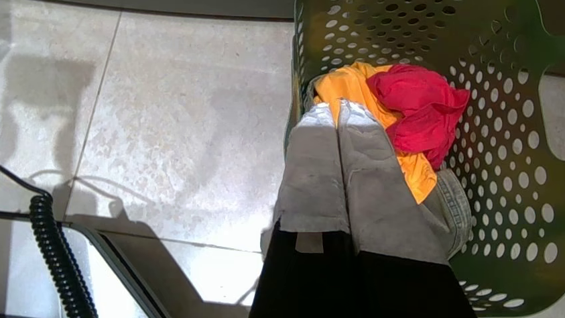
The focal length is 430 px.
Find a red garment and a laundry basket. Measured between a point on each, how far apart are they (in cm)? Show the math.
Red garment: pixel (413, 91), depth ≈ 57.3 cm
Laundry basket: pixel (433, 9), depth ≈ 56.8 cm
Difference across the image ≈ 11.0 cm
Depth difference = 57.3 - 56.8 = 0.5 cm
Total distance = sqrt(difference across the image^2 + depth difference^2) = sqrt(11.0^2 + 0.5^2) = 11.0 cm
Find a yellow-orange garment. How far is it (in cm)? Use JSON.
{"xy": [341, 83], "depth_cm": 63.1}
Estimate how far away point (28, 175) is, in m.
0.68
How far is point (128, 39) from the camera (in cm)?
75.0
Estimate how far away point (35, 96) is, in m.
0.71
